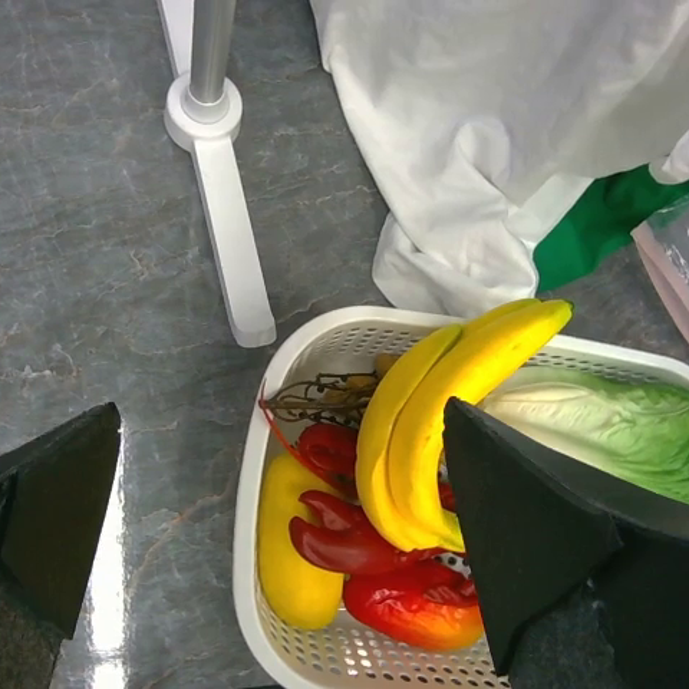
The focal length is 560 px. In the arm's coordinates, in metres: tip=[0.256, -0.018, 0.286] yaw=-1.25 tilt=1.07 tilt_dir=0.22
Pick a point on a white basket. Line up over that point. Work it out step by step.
White basket: pixel (345, 653)
Going straight down, the gripper lands at: (217, 437)
Gap right in the image ≈ 0.083 m
Gap up in the image ≈ -0.140 m
Image right, in the arm's axes = (cos(yaw), sin(yaw)) = (cos(-1.25), sin(-1.25)) = (0.315, -0.949)
Image up, in the arm's axes = (-sin(yaw), cos(yaw)) = (0.949, 0.315)
Move = gap right × image right + gap up × image up = 0.083 × (0.315, -0.949) + (-0.140) × (0.949, 0.315) = (-0.107, -0.123) m
New position = tip + move = (0.256, -0.018) + (-0.107, -0.123) = (0.149, -0.141) m
Length of the move = √((-0.107)² + (-0.123)²) = 0.163 m
Lined up before moving (within 0.02 m)? 0.163 ≥ 0.02, so no
